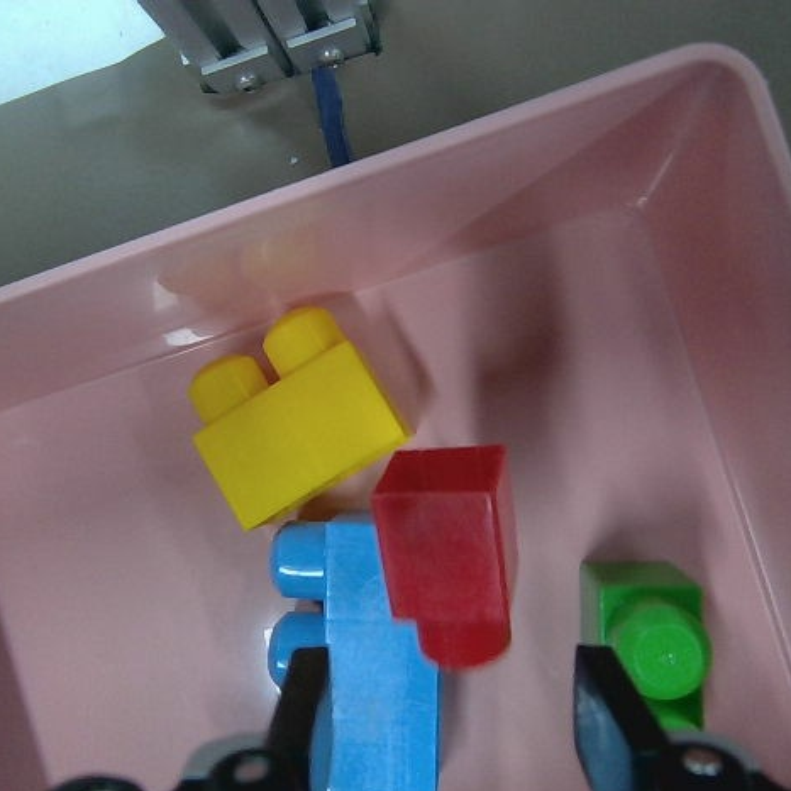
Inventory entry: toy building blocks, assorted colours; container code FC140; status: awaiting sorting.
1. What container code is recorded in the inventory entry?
The recorded container code is FC140.
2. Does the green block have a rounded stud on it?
Yes, it does.
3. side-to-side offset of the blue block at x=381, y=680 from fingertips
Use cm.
Left by 1.6 cm.
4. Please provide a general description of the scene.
The photo looks down into a pink plastic container holding yellow, red, blue and green toy building blocks. Two dark gripper fingers extend into view from the lower edge. A grey surface with a metallic object on it is visible beyond the container.
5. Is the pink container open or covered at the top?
The pink container is open at the top.
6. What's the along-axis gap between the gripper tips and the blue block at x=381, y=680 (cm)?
9.4 cm.
